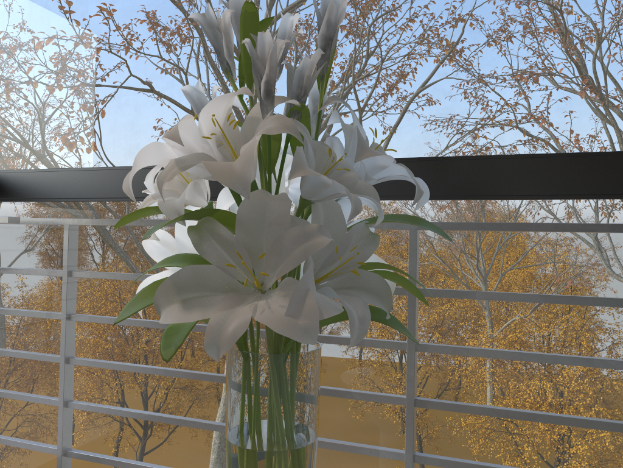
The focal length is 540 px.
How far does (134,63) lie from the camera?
3800mm

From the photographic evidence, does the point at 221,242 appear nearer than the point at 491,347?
Yes

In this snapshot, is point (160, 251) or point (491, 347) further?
point (491, 347)

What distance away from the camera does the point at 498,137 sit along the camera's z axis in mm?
2923

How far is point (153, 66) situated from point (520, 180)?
130 inches

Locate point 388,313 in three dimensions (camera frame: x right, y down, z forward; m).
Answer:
(0.10, 0.11, 0.72)

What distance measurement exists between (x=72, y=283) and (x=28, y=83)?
6.29 metres

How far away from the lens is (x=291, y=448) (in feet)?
2.43

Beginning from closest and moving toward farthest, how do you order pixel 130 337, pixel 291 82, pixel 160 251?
pixel 291 82
pixel 160 251
pixel 130 337

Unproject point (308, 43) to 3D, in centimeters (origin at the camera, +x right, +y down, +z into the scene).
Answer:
(-8, -530, 1548)

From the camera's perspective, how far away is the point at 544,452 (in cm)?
2684

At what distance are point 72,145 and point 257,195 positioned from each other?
10.5 m

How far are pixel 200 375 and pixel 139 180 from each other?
4.42 m

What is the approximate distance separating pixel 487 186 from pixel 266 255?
2.07 feet

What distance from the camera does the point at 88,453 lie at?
17.6 ft

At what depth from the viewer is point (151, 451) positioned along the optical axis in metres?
34.0

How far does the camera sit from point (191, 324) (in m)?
0.68

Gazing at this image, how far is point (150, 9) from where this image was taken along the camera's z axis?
3.71 meters

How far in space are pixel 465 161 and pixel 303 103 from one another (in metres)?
0.54

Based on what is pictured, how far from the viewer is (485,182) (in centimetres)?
114

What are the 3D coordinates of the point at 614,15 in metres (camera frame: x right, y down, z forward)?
(6.15, -4.32, 10.95)

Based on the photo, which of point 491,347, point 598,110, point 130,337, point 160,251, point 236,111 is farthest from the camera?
point 130,337

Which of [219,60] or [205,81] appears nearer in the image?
[219,60]
